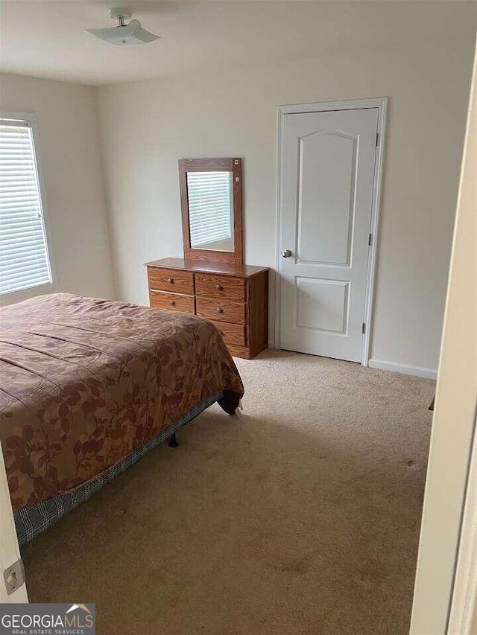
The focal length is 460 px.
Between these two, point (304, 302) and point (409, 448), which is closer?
point (409, 448)

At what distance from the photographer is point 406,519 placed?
2.20 metres

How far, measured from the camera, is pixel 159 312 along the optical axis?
302 centimetres

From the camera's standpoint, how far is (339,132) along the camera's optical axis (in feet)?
11.7

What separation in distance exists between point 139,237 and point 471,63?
3338mm

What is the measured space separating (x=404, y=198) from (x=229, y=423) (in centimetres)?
211

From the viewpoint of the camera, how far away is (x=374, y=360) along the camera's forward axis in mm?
3904

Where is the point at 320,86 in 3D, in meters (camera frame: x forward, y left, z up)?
(3.56, -0.64, 1.80)

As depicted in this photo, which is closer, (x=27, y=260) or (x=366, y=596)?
(x=366, y=596)

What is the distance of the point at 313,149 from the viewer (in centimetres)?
371

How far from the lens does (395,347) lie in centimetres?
379

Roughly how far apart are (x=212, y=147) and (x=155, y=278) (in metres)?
1.32

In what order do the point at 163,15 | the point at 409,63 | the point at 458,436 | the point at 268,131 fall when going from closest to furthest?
the point at 458,436 → the point at 163,15 → the point at 409,63 → the point at 268,131

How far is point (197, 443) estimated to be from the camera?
2.88 m

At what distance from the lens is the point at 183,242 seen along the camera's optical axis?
15.2ft

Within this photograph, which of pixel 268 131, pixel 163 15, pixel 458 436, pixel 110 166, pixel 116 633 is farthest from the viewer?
pixel 110 166

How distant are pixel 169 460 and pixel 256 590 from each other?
3.35ft

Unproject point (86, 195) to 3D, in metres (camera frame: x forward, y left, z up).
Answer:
(4.78, 1.58, 1.28)

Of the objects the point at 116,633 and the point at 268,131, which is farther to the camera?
the point at 268,131

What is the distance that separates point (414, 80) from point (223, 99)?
1599 millimetres

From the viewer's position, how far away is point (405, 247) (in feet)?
11.6

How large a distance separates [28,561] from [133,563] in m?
0.46

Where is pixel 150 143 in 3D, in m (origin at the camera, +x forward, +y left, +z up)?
(4.56, 0.88, 1.74)
